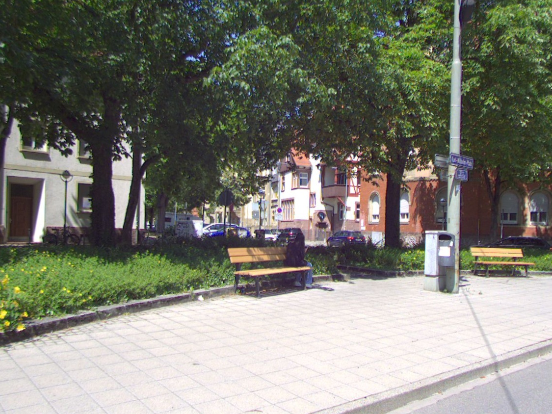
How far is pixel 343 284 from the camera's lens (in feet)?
35.4

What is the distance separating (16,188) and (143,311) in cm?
2274

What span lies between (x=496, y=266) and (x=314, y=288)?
854 cm

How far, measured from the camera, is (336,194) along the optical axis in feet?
180

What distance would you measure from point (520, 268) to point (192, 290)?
12.4 meters

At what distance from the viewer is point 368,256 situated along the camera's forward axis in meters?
15.8

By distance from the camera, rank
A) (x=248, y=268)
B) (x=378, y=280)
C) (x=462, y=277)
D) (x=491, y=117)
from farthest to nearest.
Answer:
1. (x=491, y=117)
2. (x=462, y=277)
3. (x=378, y=280)
4. (x=248, y=268)

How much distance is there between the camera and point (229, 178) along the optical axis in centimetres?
5130

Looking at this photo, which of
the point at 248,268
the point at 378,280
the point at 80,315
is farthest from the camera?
the point at 378,280

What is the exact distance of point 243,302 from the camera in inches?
310

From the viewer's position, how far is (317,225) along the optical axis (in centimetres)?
5916

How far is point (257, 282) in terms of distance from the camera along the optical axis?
29.6 ft

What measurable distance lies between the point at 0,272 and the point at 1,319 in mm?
1313

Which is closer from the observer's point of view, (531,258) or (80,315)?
(80,315)

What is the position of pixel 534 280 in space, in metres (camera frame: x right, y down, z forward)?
(7.31, 2.02, 13.87)

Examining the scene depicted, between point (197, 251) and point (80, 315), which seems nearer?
point (80, 315)

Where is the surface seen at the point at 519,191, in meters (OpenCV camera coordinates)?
(17.80, -1.07, 36.14)

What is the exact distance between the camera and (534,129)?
15.9 meters

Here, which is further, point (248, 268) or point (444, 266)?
point (444, 266)

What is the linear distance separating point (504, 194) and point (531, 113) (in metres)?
23.5

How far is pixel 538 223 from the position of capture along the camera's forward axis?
35.7m

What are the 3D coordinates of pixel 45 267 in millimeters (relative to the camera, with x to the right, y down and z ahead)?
(-3238, 816, 6737)

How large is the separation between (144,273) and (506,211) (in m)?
28.6
